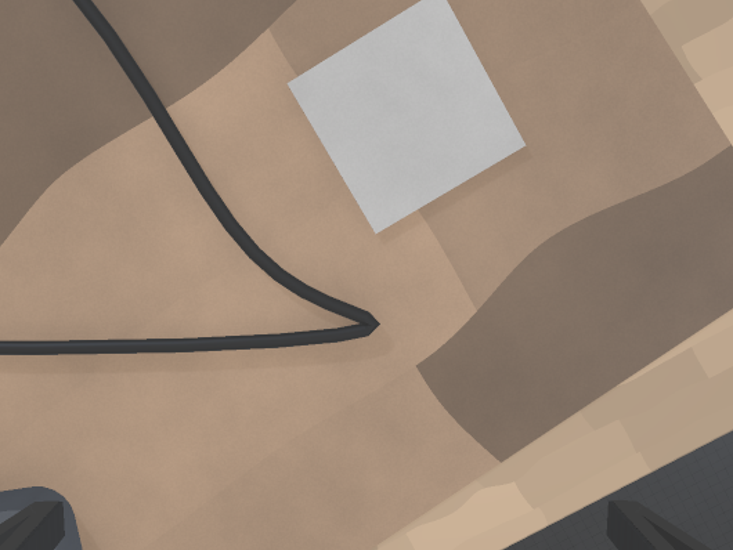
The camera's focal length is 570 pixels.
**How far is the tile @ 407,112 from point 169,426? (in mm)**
135

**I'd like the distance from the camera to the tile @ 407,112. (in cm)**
18.3

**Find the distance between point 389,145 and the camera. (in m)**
0.184

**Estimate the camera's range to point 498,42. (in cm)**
18.3

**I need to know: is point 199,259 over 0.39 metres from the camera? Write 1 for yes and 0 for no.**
0

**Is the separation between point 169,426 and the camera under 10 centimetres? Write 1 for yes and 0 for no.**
0

